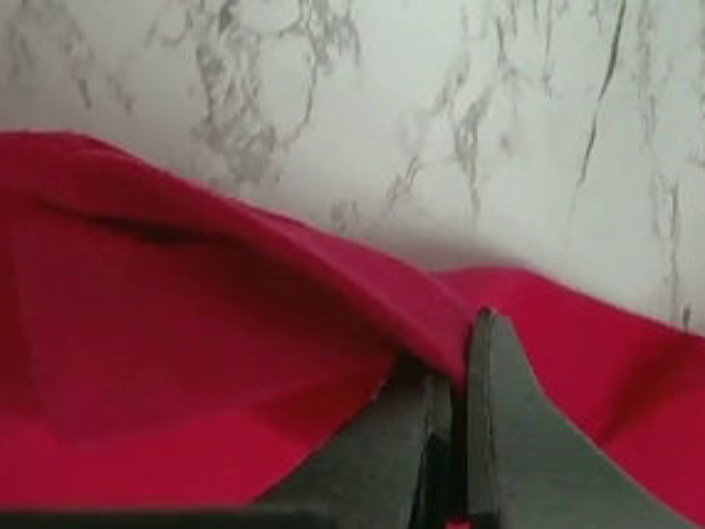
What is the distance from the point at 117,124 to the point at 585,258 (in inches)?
8.75

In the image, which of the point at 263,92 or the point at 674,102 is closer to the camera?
the point at 263,92

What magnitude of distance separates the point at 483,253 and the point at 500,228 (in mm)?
13

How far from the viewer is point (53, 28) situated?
0.26 meters

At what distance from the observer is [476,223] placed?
1.227 feet

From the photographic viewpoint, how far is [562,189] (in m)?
0.40

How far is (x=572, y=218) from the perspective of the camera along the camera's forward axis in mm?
410

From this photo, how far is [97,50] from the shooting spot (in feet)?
0.89

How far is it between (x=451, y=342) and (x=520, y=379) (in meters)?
0.02

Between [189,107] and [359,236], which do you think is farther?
[359,236]

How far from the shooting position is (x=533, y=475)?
0.09 metres

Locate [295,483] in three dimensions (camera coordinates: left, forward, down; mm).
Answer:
(5, 88, 19)

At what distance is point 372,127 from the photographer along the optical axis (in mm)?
334

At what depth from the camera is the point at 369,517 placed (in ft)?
0.25

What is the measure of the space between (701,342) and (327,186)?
0.729 feet

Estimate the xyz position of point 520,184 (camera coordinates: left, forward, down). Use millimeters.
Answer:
(-68, 386, -32)

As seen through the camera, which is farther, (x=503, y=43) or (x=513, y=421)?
(x=503, y=43)

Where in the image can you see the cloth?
[40, 342]
